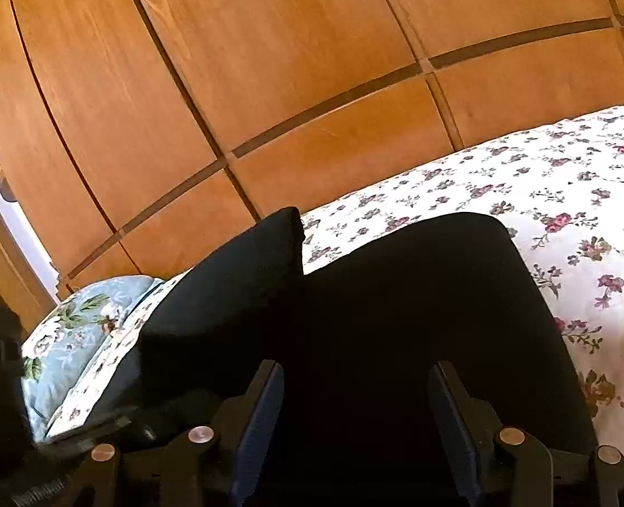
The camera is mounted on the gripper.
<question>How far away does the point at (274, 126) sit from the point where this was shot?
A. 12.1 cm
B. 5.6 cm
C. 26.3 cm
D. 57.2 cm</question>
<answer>D. 57.2 cm</answer>
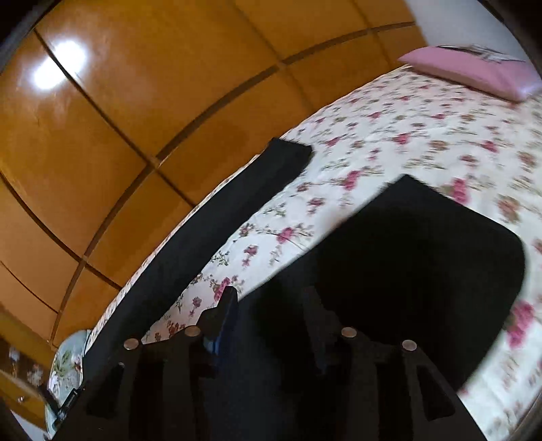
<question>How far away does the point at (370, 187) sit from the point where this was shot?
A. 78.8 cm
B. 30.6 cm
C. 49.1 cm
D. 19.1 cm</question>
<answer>D. 19.1 cm</answer>
